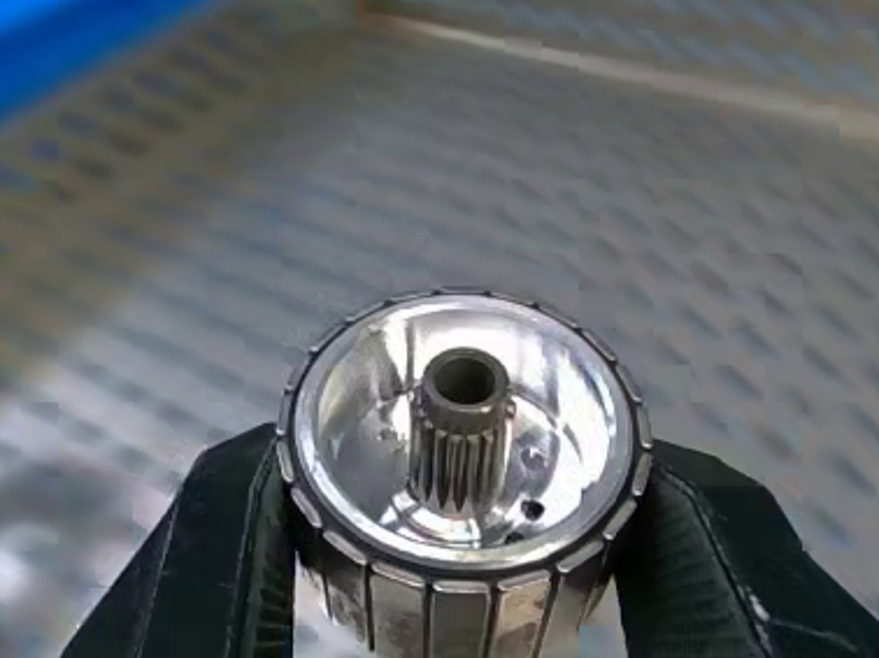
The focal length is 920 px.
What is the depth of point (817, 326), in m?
0.22
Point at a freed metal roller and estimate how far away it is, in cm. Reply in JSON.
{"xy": [466, 435], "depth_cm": 8.4}
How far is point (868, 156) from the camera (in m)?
0.26
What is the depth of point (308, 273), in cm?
25.0
